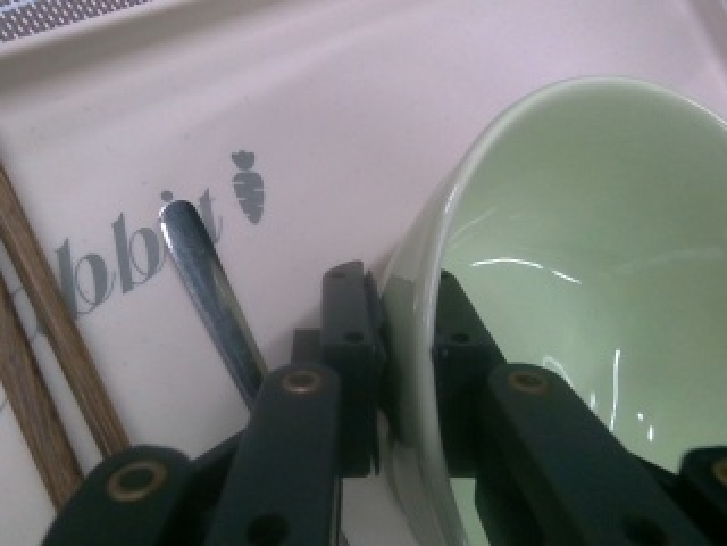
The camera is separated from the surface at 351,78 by 15.3 centimeters.
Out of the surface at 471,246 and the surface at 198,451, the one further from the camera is the surface at 471,246.
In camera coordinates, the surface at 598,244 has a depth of 14.9 centimeters.
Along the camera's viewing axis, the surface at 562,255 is 15.6 centimeters out.
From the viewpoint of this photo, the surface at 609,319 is 15.6 centimeters away.
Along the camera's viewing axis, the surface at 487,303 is 15.2 centimeters out.
